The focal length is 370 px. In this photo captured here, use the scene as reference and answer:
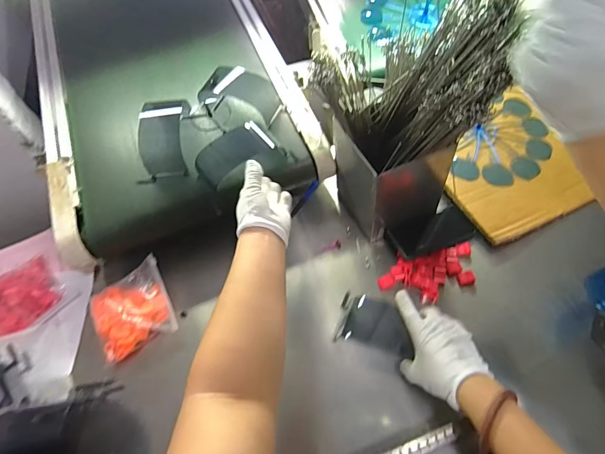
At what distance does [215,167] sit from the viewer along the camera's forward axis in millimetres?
673

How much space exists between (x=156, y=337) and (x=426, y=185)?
1.832 ft

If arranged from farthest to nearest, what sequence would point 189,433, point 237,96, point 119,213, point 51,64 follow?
1. point 51,64
2. point 237,96
3. point 119,213
4. point 189,433

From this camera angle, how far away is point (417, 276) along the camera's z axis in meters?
0.642

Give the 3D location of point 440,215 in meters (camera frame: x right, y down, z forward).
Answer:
(0.279, -0.024, 0.720)

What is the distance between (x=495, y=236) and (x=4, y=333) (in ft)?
2.792

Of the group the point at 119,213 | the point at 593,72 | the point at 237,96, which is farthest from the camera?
the point at 237,96

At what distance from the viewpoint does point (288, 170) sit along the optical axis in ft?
2.306

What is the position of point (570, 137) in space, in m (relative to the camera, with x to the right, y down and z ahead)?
(0.217, -0.072, 0.273)

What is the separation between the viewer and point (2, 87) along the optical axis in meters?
0.783

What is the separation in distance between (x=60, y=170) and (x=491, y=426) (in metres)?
0.775

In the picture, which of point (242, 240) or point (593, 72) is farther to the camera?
point (242, 240)

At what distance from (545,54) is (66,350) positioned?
77.4 cm

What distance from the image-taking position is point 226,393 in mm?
357

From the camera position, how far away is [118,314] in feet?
2.152

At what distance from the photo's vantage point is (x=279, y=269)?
0.475 metres

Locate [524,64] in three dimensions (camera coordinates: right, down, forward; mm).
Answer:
(169, -124, 256)

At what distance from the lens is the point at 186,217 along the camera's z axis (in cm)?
68.7

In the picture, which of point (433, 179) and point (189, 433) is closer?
point (189, 433)

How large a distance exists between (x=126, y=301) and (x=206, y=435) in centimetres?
40.5

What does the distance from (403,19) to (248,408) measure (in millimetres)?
941

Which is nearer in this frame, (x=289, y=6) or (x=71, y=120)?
(x=71, y=120)

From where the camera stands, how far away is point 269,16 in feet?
7.181
